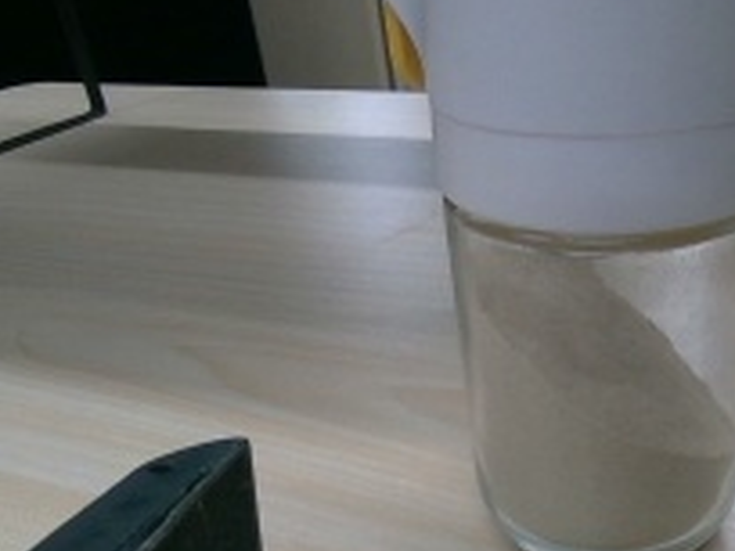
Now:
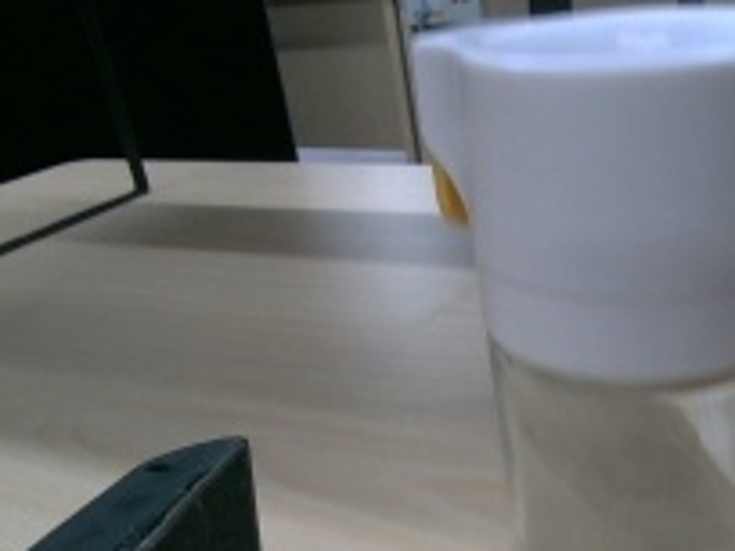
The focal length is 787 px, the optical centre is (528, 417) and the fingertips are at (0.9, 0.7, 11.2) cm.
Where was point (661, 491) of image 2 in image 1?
[625, 363]
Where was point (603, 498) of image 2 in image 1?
[564, 371]
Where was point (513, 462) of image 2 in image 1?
[470, 341]
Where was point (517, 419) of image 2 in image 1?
[474, 289]
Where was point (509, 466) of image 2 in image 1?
[467, 348]
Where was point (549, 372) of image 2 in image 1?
[507, 230]
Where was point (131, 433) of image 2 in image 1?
[80, 345]
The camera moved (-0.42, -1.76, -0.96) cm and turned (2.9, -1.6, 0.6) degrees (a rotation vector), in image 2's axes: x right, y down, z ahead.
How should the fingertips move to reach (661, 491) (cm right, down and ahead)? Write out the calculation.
Same point in image 1: (625, 363)
Lens distortion: small
Without the rotation = (625, 363) rotated by (-2.9, 1.6, -0.6) degrees = (647, 402)
Parallax in y = 402 − 491 = -89 px
Pixels from centre = 402 − 417 = -15 px
Depth = (focal length × move down − pixels from centre × move ahead) / parallax = (787 × (-1.76) − (-15) × (-0.96)) / (-89) = (-1385.12 − 14.4) / (-89) = -1399.52 / (-89) = 15.7 cm
Right of the camera = (x − centre x) × depth / focal length = (661 − 528) × 15.7 / 787 = 2.7 cm
Down from the camera = (y − centre y) × depth / focal length = (491 − 417) × 15.7 / 787 = 1.5 cm
Offset = (right, down, depth) − fingertips = (2.7, 1.5, 15.7) − (0.9, 0.7, 11.2) = (1.8, 0.8, 4.5) cm
Between the fingers? no
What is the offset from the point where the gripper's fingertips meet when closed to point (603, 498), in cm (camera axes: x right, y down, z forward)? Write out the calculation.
Same point in image 1: (564, 371)
Lens distortion: small
Without the rotation = (564, 371) rotated by (-2.9, 1.6, -0.6) degrees = (586, 410)
Parallax in y = 410 − 498 = -88 px
Pixels from centre = 410 − 417 = -7 px
Depth = (focal length × move down − pixels from centre × move ahead) / parallax = (787 × (-1.76) − (-7) × (-0.96)) / (-88) = (-1385.12 − 6.72) / (-88) = -1391.84 / (-88) = 15.8 cm
Right of the camera = (x − centre x) × depth / focal length = (603 − 528) × 15.8 / 787 = 1.5 cm
Down from the camera = (y − centre y) × depth / focal length = (498 − 417) × 15.8 / 787 = 1.6 cm
Offset = (right, down, depth) − fingertips = (1.5, 1.6, 15.8) − (0.9, 0.7, 11.2) = (0.6, 0.9, 4.6) cm
Between the fingers? no
